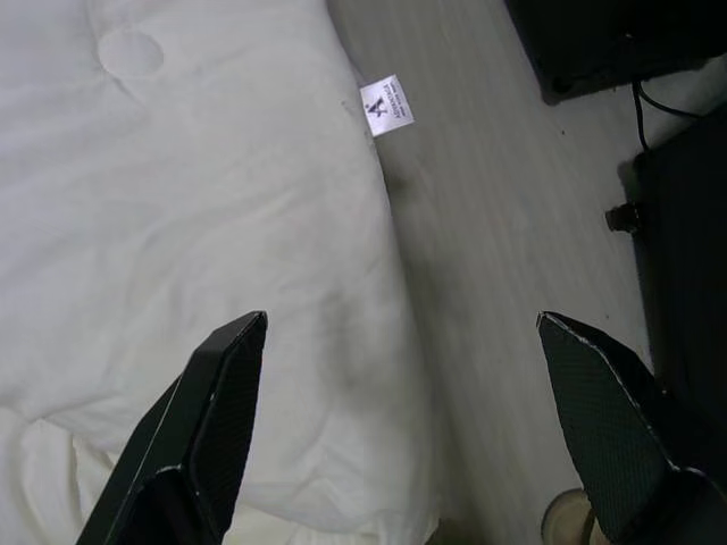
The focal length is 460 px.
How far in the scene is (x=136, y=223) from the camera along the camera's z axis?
26.1 centimetres

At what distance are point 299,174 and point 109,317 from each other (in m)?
0.130

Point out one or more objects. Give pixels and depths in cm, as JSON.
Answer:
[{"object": "pale wood floor", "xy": [489, 227], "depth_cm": 78.9}, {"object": "small white label", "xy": [386, 105], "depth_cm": 29.0}]

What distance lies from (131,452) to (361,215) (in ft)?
0.735

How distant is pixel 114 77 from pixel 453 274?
575 mm

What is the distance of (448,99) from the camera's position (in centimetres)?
84.7

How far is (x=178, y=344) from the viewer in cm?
23.8

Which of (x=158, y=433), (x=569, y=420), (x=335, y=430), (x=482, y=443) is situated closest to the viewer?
(x=158, y=433)

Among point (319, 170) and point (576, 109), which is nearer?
point (319, 170)

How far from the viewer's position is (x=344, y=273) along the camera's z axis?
0.889ft

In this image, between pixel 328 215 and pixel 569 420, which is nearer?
pixel 569 420

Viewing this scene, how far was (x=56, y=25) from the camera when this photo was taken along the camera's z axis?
0.291 metres

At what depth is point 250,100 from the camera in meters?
0.285

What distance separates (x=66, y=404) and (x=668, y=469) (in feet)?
0.873

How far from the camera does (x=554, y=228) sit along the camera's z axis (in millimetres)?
803

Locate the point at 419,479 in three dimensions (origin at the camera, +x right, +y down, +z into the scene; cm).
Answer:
(3.1, 12.2, 26.1)

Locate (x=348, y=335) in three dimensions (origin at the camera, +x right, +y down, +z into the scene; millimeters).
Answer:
(-9, 40, 262)

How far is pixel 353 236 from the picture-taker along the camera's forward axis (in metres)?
0.278
